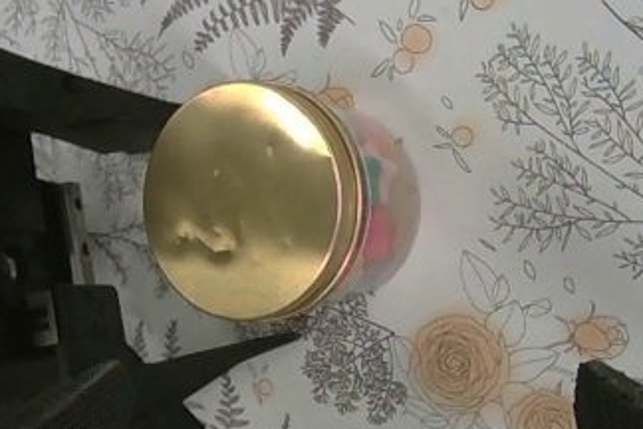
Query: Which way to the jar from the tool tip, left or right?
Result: Left
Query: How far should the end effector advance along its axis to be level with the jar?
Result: 0.103 meters
